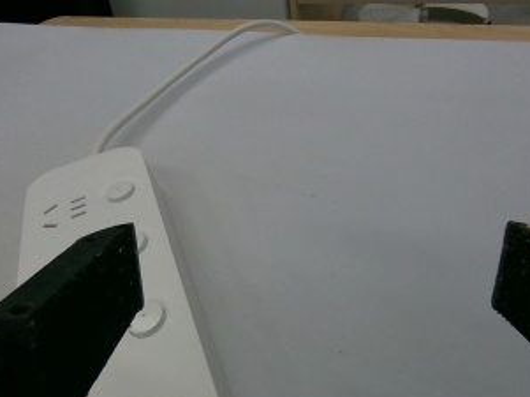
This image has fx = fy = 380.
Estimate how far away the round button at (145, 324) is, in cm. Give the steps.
Actual size ≈ 1.4 cm
Edge pixels: (137, 336), (161, 304)
Size in pixels = √((161 - 137)² + (336 - 304)²) = 40 px
Distance from the camera = focal length × actual size / size in pixels = 380 × 1.4 / 40 = 13.3 cm
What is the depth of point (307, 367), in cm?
15.3
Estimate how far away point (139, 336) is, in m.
0.136
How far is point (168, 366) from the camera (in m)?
0.128
